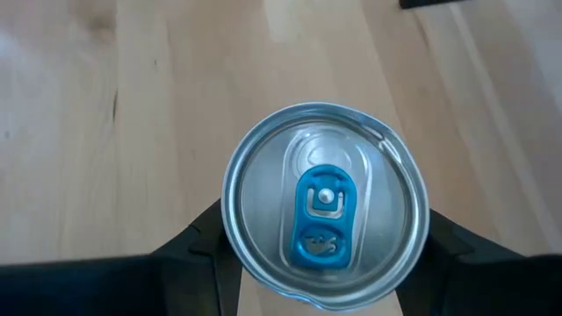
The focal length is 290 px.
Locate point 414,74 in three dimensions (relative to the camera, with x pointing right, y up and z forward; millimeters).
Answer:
(120, 75, 257)

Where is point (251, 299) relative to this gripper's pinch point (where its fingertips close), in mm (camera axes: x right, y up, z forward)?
(-32, -82, 93)

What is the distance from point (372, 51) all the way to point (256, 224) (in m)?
0.238

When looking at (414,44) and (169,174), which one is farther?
(414,44)

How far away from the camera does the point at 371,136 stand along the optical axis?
80mm

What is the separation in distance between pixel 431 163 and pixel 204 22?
0.241 metres

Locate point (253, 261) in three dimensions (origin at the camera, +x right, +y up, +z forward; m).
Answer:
(-0.007, -0.026, 0.072)

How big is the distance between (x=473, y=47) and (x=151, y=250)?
1.081 ft

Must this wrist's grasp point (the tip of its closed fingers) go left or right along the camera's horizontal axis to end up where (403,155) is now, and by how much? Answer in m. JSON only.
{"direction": "right", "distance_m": 0.022}

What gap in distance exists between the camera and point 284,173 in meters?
0.079

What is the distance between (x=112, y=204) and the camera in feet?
0.723

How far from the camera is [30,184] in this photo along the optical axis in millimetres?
224

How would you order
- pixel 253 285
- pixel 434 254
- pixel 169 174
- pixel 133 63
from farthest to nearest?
pixel 133 63 → pixel 169 174 → pixel 253 285 → pixel 434 254

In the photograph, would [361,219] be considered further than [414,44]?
No

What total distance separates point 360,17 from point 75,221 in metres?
0.303

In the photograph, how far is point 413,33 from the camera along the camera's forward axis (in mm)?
270

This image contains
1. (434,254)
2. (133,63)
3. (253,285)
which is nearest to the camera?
(434,254)

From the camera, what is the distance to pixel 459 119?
0.244 m

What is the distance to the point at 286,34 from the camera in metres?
0.269

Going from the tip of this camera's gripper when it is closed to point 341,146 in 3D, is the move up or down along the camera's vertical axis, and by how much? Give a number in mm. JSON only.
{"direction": "up", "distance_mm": 22}

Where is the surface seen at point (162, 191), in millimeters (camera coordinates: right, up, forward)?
(-94, -27, 224)

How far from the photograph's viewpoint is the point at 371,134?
0.262ft

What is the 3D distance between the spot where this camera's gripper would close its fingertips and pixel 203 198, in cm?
13.5

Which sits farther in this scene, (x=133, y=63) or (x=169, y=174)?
(x=133, y=63)

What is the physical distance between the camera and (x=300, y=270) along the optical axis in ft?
0.239

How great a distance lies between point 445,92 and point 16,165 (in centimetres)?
36.6

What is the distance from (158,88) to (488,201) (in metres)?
0.289
